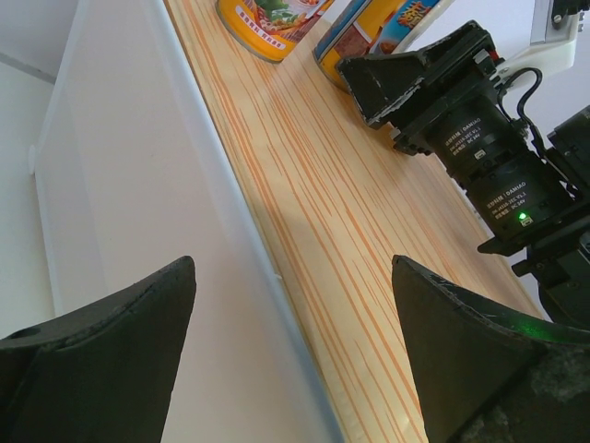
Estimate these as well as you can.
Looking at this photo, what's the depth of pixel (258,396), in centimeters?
Close to 13.3 cm.
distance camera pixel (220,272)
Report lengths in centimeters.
Its depth is about 15.2 cm.
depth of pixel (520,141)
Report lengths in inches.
Roughly 9.8 in from the viewpoint.
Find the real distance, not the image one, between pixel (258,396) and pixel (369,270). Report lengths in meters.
0.088 m
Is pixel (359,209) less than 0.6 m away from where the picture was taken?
yes
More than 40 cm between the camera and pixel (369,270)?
no
